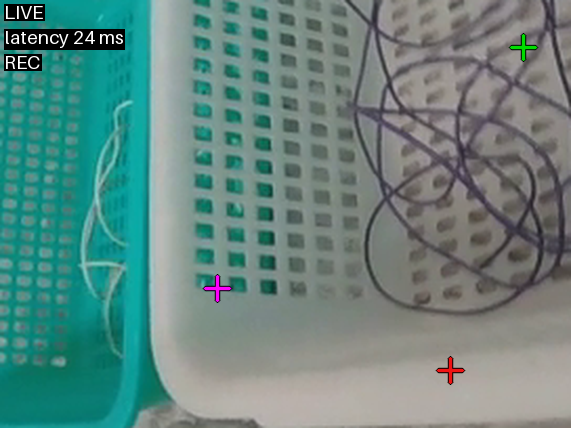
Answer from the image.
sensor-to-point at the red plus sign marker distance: 21.2 centimetres.
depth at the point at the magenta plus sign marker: 32.1 centimetres.
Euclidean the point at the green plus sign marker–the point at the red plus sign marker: 16.6 centimetres.
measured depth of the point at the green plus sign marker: 33.0 centimetres.
